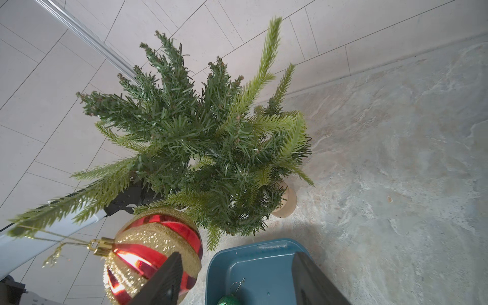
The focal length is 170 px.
finger-to-dark teal tub located at 253,245 gap: 11.6 inches.
